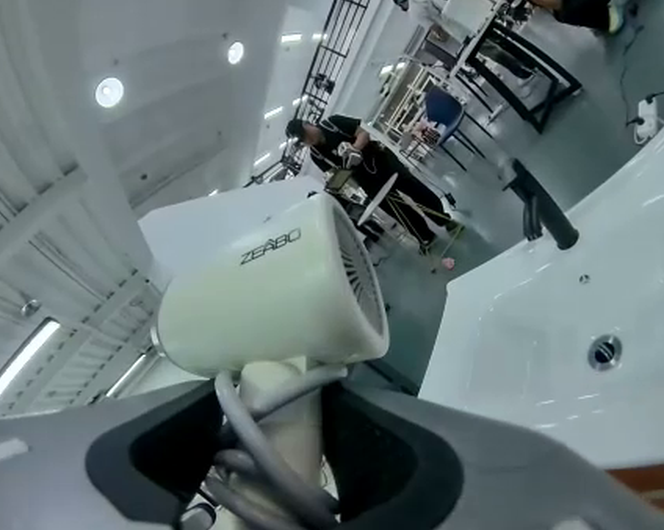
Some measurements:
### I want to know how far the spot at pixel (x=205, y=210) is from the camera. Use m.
3.53 m

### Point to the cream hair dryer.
(x=271, y=285)

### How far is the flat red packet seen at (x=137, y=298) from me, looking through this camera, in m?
I can't find the flat red packet in this picture.

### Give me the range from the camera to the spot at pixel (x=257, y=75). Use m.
4.86 m

